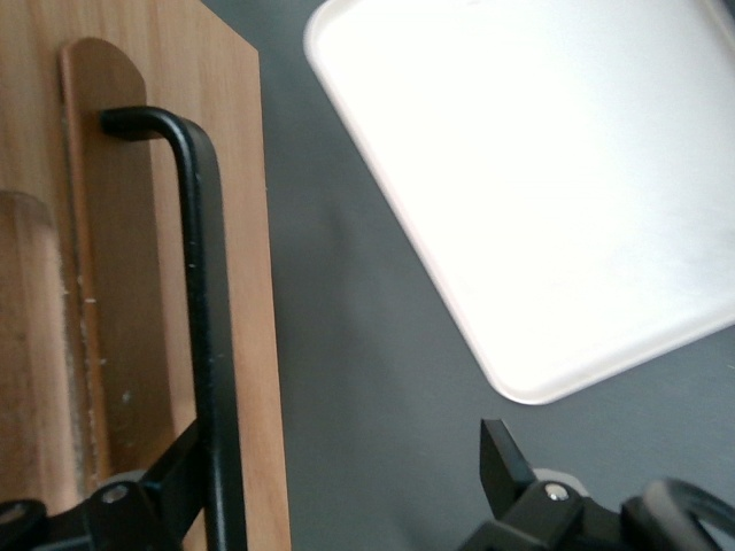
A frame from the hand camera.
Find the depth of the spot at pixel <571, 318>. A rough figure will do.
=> 36 cm
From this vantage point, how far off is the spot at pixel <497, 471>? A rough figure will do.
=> 12 cm
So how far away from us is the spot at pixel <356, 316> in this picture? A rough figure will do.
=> 41 cm
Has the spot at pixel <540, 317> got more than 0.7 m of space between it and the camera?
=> no
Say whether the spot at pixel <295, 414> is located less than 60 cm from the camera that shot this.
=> yes
